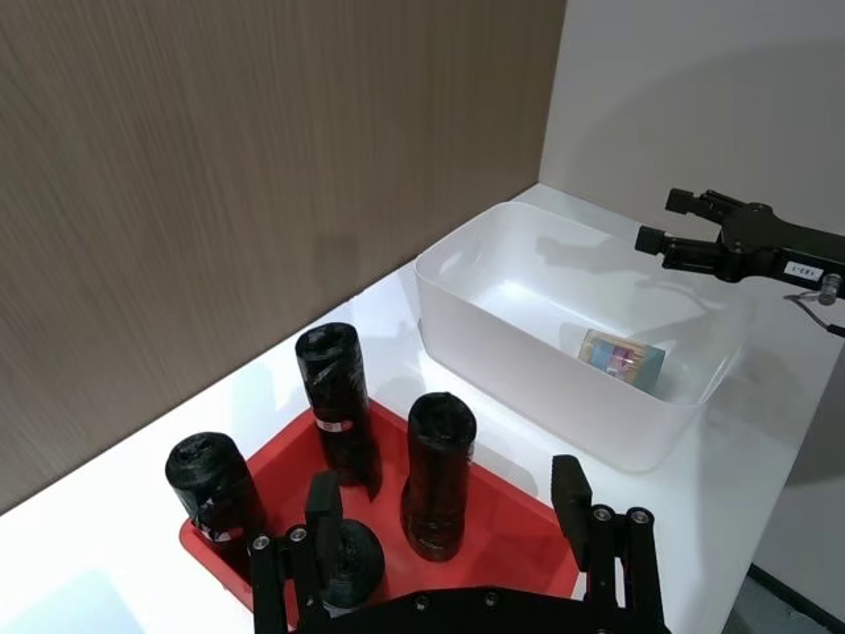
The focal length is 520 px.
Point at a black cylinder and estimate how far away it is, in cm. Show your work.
Position in the image: (439, 468)
Edge pixels: (408, 474), (467, 479)
Apparent span = √((467 - 408)² + (479 - 474)²) = 59 px
Actual span ≈ 3.9 cm
Distance = focal length × actual span / apparent span = 520 × 3.9 / 59 = 34.4 cm
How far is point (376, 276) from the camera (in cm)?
68.7
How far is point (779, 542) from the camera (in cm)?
88.8
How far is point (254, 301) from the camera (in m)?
0.545
